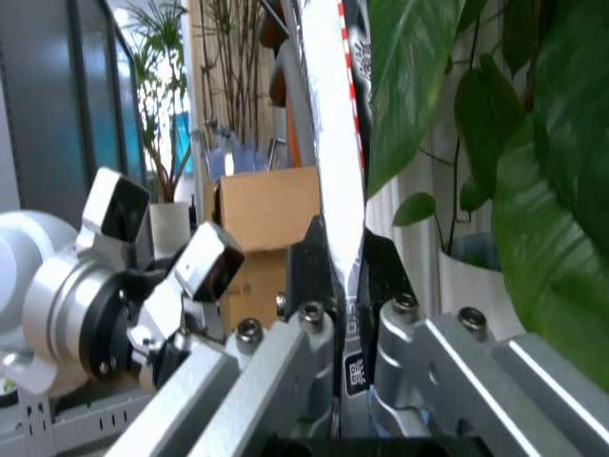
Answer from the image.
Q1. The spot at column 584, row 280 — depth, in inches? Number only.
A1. 10.6

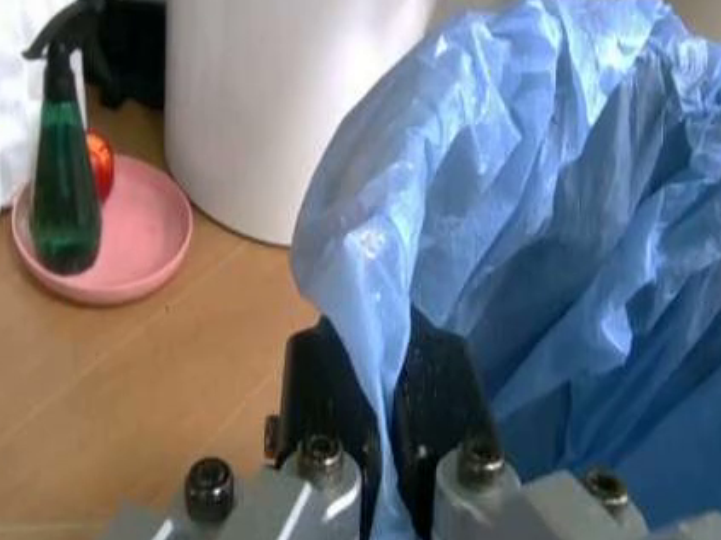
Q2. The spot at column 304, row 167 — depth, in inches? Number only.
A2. 28.2

